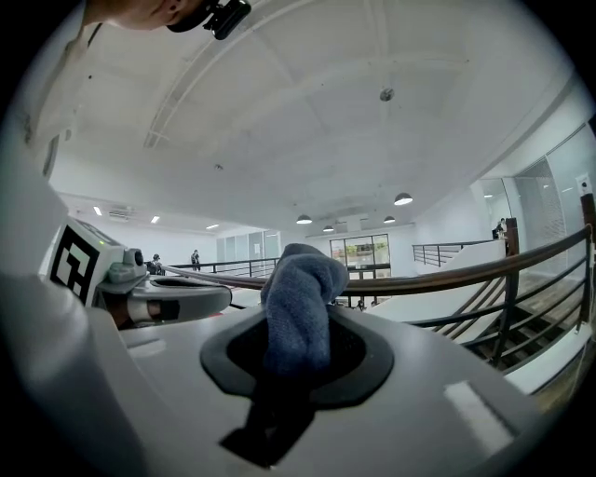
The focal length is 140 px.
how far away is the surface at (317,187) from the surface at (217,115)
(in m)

The distance of the surface at (217,115) from the surface at (317,187) is about 3.445 metres.

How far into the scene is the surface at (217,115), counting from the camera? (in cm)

The depth of the surface at (217,115) is 180.8 centimetres.

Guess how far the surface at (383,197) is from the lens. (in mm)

From the viewpoint of this photo, the surface at (383,197) is 5344 millimetres away.

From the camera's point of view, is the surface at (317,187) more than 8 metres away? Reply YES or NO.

NO

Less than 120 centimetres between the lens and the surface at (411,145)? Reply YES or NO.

NO

